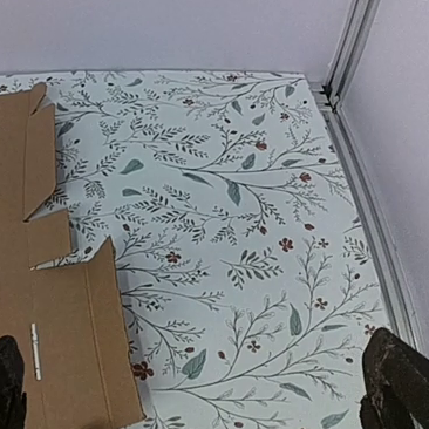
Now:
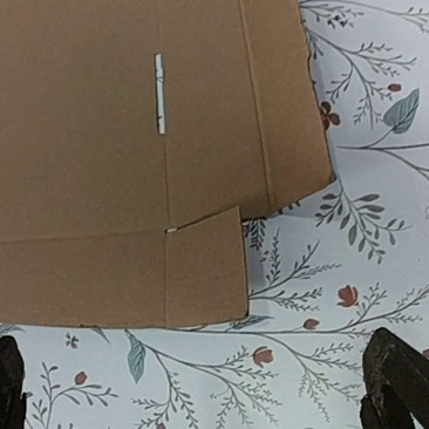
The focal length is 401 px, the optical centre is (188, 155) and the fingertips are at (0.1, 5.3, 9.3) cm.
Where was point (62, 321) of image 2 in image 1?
out of view
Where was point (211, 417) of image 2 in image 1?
out of view
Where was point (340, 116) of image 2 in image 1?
[153, 370]
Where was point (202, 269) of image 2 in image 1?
out of view
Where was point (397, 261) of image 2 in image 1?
out of view
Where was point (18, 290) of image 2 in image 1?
out of view
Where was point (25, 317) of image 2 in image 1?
out of view
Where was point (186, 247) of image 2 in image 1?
out of view
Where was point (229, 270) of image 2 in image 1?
out of view
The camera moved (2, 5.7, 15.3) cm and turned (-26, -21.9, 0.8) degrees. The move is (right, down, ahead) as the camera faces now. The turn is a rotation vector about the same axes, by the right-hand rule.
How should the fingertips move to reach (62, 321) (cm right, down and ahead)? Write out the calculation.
Same point in image 1: out of view, so can't triangulate
Estimated depth ~ 22.7 cm
Right of the camera ~ -7.8 cm
Down from the camera ~ 10.4 cm
Offset = (right, down, depth) - fingertips = (-7.8, 10.4, 22.7) - (0.1, 5.3, 9.3) = (-7.9, 5.1, 13.4) cm
Between the fingers? no
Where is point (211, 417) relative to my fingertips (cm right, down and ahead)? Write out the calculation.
Same point in image 1: out of view, so can't triangulate
Estimated depth ~ 19.7 cm
Right of the camera ~ 1.3 cm
Down from the camera ~ 15.2 cm
Offset = (right, down, depth) - fingertips = (1.3, 15.2, 19.7) - (0.1, 5.3, 9.3) = (1.2, 9.9, 10.4) cm
Between the fingers? no
